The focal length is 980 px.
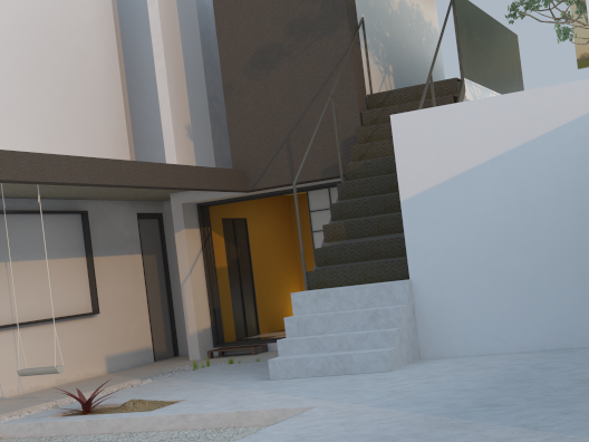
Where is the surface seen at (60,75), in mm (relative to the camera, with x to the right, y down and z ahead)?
(-2867, -1786, 12351)

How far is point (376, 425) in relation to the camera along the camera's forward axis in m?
5.59

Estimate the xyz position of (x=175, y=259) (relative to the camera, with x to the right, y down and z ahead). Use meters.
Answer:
(-1.66, 0.54, 13.90)

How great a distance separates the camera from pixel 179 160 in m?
13.0

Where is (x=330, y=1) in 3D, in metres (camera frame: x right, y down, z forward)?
(0.43, -2.55, 11.59)

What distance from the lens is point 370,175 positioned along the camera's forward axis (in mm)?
10605

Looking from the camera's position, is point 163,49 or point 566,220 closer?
point 566,220

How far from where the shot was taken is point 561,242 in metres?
8.32

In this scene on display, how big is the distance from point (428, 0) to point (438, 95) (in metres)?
3.70

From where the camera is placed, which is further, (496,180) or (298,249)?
(298,249)

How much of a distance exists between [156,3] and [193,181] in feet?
10.4

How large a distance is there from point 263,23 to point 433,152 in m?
3.96

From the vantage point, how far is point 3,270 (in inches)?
432

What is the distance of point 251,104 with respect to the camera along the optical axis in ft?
39.6

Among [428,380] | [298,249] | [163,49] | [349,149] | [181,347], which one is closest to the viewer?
[428,380]

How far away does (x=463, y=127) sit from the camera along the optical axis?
28.5 feet

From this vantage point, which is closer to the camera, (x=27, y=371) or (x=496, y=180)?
(x=496, y=180)

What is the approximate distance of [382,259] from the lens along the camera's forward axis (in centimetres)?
949

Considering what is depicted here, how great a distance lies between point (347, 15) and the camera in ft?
37.7

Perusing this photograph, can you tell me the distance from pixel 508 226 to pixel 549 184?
0.50 m

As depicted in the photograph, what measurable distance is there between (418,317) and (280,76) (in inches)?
164

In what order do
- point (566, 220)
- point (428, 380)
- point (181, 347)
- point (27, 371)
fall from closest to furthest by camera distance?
point (428, 380)
point (566, 220)
point (27, 371)
point (181, 347)

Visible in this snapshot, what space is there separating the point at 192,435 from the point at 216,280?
6.57 metres
